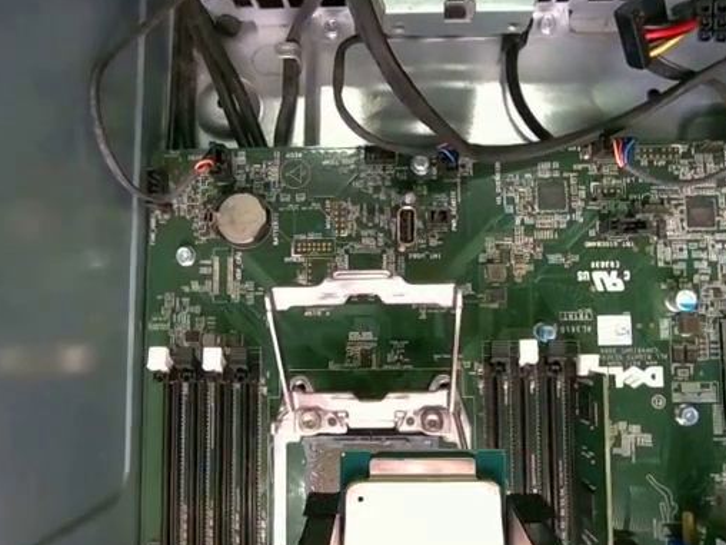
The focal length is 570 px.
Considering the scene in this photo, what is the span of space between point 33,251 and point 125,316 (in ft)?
0.192

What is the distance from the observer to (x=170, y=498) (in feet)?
0.719

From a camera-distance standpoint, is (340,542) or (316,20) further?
(316,20)

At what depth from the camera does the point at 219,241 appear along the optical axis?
229 millimetres

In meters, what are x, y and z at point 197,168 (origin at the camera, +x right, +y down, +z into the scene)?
(-0.061, -0.039, 0.211)

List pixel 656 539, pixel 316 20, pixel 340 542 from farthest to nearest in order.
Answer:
pixel 316 20 → pixel 656 539 → pixel 340 542

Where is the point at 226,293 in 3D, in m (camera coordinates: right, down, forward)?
(-0.054, 0.009, 0.227)

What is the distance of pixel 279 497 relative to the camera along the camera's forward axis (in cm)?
21.7

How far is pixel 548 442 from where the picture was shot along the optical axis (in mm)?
210

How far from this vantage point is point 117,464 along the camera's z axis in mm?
211

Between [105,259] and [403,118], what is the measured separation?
131 mm

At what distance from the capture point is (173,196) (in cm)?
21.7

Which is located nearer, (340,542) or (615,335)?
(340,542)

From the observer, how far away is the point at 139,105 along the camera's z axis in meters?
0.228

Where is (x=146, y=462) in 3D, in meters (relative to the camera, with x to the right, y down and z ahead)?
(-0.084, 0.074, 0.221)

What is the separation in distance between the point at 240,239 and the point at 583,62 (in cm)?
16.4

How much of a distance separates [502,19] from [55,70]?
13.4 cm

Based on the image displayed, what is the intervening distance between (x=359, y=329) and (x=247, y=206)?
0.214 ft

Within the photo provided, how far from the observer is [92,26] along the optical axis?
0.195 metres

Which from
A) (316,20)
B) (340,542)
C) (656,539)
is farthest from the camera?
(316,20)

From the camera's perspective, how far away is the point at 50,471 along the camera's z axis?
171mm

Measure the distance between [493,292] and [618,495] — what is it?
90 millimetres
